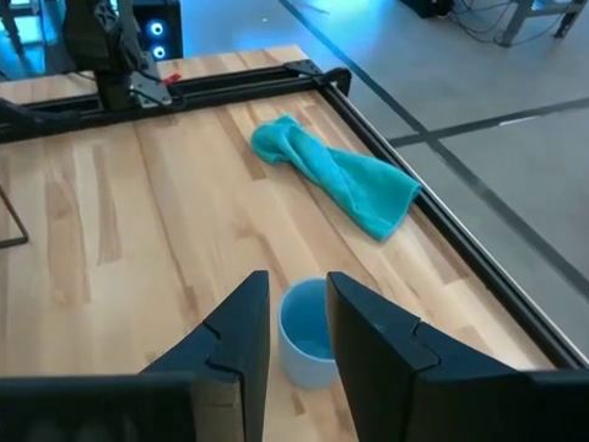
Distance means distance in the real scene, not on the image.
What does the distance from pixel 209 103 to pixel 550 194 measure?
6.061ft

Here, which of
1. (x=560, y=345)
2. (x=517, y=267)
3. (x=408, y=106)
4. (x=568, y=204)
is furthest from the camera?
(x=408, y=106)

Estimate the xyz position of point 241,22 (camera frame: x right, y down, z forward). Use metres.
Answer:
(-0.388, -1.429, 2.843)

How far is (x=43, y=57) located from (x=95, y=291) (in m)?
2.452

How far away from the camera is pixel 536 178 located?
79.29 inches

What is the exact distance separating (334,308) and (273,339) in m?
0.351

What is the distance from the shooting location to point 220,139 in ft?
2.116

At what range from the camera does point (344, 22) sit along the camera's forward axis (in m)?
2.996

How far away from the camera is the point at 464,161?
2044 millimetres

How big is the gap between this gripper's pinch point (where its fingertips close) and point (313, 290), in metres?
0.265

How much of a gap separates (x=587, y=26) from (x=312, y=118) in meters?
3.691

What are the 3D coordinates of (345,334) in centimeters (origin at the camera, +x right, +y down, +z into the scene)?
(1.2, 2.6, 9.3)

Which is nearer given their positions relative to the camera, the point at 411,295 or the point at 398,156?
the point at 411,295

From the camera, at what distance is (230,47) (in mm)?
2588

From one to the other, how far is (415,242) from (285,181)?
203 millimetres

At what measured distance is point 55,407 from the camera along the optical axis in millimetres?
33

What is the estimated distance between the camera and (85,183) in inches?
21.64

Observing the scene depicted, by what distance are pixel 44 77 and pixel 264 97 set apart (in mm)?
409

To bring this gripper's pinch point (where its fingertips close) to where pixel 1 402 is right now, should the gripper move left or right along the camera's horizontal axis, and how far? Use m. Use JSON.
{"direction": "left", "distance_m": 0.029}

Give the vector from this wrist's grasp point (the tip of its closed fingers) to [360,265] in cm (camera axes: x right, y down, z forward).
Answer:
(7.8, 3.8, 40.1)

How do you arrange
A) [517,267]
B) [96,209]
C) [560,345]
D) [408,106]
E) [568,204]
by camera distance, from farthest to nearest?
1. [408,106]
2. [568,204]
3. [517,267]
4. [96,209]
5. [560,345]

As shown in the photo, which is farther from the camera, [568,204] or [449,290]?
[568,204]

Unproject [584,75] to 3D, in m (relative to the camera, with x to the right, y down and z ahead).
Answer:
(1.920, -0.965, 2.745)

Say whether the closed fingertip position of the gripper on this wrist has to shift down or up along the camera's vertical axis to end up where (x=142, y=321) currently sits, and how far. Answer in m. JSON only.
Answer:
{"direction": "down", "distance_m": 0.091}

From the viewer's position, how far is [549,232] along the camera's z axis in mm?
1786

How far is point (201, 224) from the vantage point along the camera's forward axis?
0.526 metres
